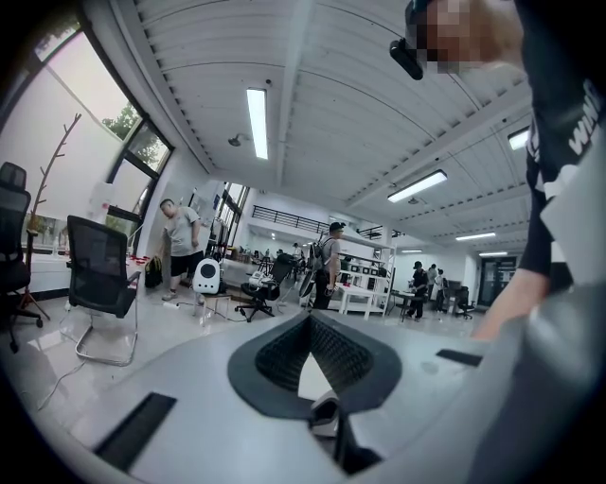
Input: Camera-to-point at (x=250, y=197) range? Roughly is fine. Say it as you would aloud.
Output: four hundred seventy-five centimetres
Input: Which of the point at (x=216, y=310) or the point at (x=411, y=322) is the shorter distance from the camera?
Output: the point at (x=216, y=310)
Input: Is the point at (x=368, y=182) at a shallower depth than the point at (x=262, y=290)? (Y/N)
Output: N
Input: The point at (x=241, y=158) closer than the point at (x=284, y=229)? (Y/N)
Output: Y
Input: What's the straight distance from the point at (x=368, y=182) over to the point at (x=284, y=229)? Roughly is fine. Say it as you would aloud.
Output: three hundred centimetres
